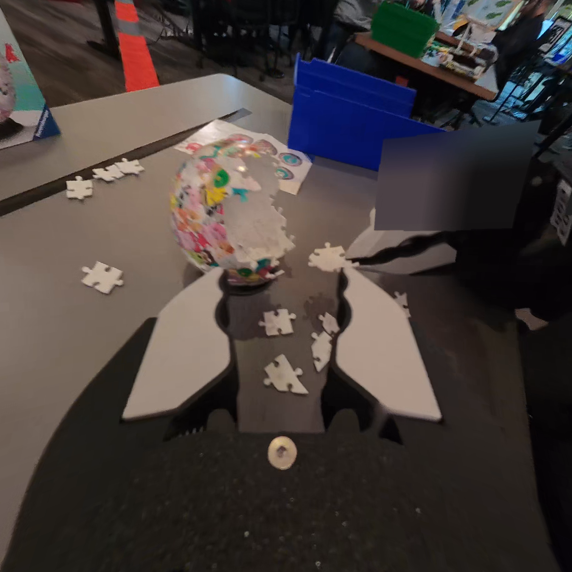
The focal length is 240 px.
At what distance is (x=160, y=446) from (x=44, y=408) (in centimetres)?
19.8

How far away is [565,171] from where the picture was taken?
16.3 cm

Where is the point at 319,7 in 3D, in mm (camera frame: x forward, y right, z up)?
(2934, 413, 3411)

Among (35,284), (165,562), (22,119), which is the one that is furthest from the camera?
(22,119)

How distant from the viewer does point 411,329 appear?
84 mm

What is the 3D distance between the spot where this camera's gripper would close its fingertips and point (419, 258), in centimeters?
13.7

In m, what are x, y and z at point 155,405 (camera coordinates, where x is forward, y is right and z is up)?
(0.062, -0.033, -0.031)

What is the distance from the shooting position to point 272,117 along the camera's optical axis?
0.538m

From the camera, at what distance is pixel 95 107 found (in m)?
0.403

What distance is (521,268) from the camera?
0.818 ft

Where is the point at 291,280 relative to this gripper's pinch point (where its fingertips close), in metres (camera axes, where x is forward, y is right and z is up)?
(0.144, 0.008, -0.003)

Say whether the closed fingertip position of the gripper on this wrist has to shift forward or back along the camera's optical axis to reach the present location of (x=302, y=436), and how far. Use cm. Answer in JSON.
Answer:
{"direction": "back", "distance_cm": 9.1}

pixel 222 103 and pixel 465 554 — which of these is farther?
pixel 222 103

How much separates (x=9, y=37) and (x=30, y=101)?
59mm

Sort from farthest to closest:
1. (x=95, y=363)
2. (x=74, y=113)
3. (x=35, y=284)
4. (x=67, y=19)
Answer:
(x=67, y=19) > (x=74, y=113) > (x=35, y=284) > (x=95, y=363)

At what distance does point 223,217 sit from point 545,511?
36.3cm

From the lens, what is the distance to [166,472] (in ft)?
0.152

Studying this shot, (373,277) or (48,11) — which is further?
(48,11)

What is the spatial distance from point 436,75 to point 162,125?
143.7 cm

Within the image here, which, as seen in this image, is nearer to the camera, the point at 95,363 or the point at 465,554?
the point at 465,554

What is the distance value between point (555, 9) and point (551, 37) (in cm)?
137.6

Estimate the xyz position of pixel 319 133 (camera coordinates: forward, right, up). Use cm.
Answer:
(44.1, 6.2, 28.1)

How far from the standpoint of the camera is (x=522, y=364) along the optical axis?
0.296 metres

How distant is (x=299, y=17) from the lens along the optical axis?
312.7cm

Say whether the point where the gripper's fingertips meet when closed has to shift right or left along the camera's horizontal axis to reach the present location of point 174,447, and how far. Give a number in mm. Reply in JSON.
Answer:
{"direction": "left", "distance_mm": 22}

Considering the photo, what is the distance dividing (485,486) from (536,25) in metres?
3.331

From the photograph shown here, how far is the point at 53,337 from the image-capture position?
0.651ft
